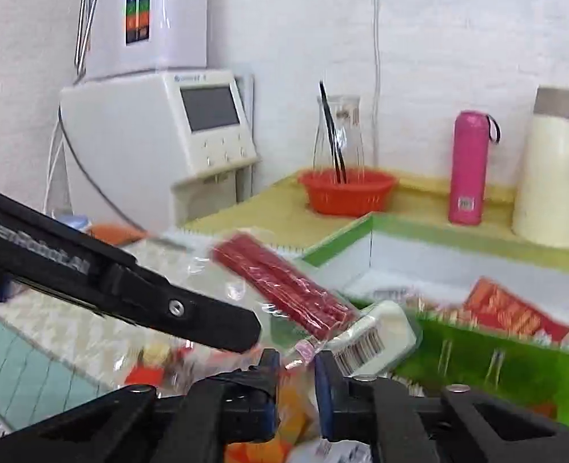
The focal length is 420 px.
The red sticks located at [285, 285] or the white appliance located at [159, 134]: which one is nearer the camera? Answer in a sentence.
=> Comparing the red sticks located at [285, 285] and the white appliance located at [159, 134], the smaller distance from the camera belongs to the red sticks.
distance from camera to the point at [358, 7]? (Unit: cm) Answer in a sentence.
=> From the lens, the point at [358, 7] is about 77.8 cm away.
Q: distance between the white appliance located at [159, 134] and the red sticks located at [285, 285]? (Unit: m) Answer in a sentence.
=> The 3D distance between the white appliance located at [159, 134] and the red sticks located at [285, 285] comes to 0.715 m.
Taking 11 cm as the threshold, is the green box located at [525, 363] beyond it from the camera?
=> yep
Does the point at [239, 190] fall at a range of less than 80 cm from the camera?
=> nope
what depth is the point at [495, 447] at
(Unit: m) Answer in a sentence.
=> The point at [495, 447] has a depth from the camera of 0.057 m.
